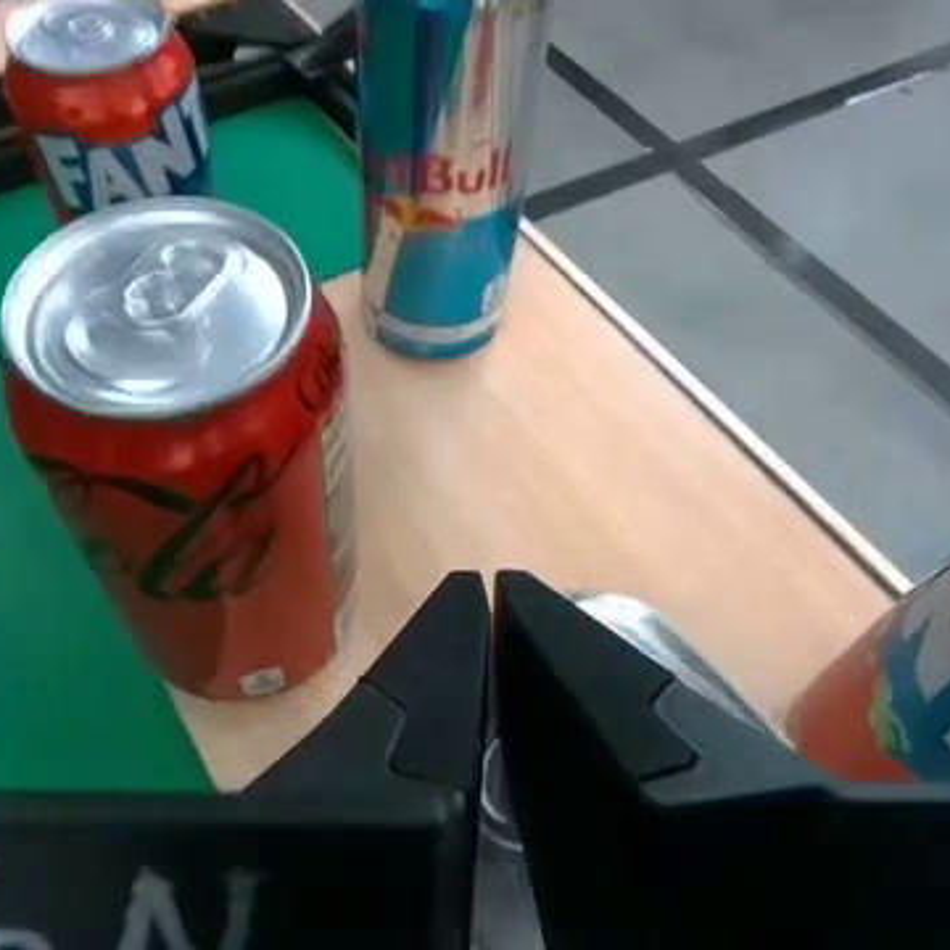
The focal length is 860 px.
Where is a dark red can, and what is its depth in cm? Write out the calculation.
Location: (101, 80)
Endpoints: (15, 117), (197, 83)
Apparent size = √((197 - 15)² + (117 - 83)²) = 185 px
True size ≈ 6.2 cm
Distance from the camera = focal length × true size / apparent size = 860 × 6.2 / 185 = 28.8 cm
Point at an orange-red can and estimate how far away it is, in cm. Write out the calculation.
Location: (167, 317)
Endpoints: (29, 460), (348, 437)
Apparent size = √((348 - 29)² + (460 - 437)²) = 320 px
True size ≈ 5.7 cm
Distance from the camera = focal length × true size / apparent size = 860 × 5.7 / 320 = 15.3 cm
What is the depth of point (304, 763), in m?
0.062
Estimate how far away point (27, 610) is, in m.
0.298
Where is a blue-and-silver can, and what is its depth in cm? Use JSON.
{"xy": [447, 51], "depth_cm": 21.4}
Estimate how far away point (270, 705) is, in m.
0.237
